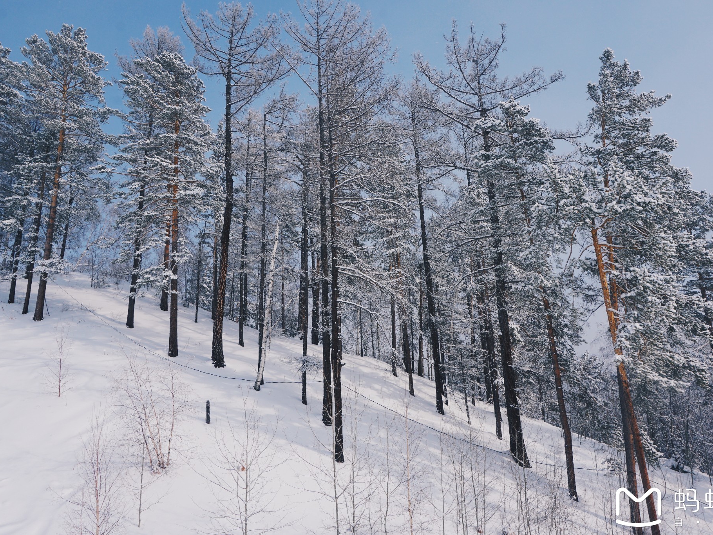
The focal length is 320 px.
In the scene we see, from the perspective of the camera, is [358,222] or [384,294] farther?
[358,222]

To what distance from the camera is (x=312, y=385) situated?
47.6 feet

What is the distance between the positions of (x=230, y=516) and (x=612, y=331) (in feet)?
35.2

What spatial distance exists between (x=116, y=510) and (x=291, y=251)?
16859 millimetres

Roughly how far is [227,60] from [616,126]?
16.6 meters

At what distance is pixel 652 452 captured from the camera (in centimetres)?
1399

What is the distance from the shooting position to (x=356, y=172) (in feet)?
38.9

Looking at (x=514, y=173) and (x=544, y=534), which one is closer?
(x=544, y=534)

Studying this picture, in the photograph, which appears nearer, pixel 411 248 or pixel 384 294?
pixel 384 294

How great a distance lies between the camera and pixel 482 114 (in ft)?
42.3

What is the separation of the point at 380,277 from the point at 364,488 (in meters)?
6.01

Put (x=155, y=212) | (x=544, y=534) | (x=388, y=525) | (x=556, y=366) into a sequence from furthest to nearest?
(x=155, y=212)
(x=556, y=366)
(x=544, y=534)
(x=388, y=525)

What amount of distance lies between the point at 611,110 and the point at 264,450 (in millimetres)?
15052

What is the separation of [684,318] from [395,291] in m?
9.12

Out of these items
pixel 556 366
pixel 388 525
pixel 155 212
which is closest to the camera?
pixel 388 525

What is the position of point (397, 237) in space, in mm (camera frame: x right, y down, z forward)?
(2502, -1830, 19436)

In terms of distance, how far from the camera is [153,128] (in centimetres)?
2037

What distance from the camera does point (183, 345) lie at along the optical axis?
15.9 metres

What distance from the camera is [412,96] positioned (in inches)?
565

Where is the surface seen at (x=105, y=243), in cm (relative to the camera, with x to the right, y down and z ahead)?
(-1285, -123, 1688)

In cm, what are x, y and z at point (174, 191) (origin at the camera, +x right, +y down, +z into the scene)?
(-838, -351, 1510)

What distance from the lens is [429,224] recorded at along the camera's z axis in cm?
1910

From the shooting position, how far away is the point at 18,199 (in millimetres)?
16131
